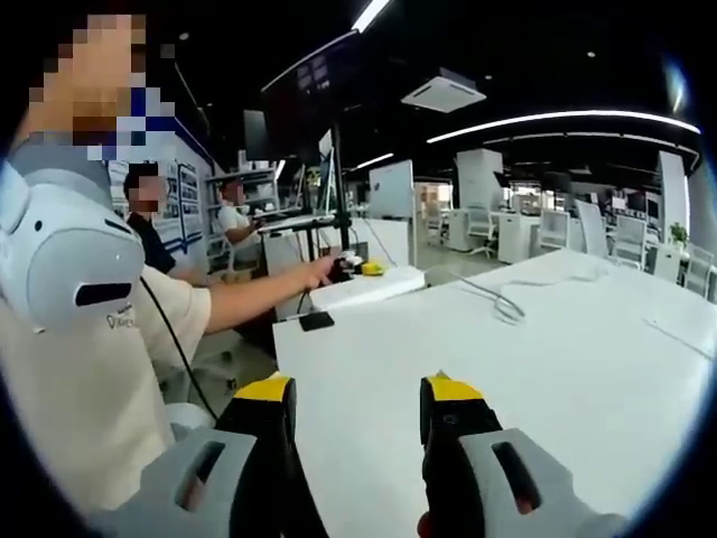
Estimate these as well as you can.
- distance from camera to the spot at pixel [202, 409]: 30 centimetres.
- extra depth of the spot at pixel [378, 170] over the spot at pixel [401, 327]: 231 centimetres.
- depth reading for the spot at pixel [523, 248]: 296 centimetres.
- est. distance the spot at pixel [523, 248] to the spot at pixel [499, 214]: 65 centimetres.
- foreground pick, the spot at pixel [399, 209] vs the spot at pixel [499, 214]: The spot at pixel [399, 209].
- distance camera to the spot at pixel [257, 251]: 207 centimetres.
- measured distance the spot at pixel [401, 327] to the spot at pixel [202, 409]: 38 centimetres.
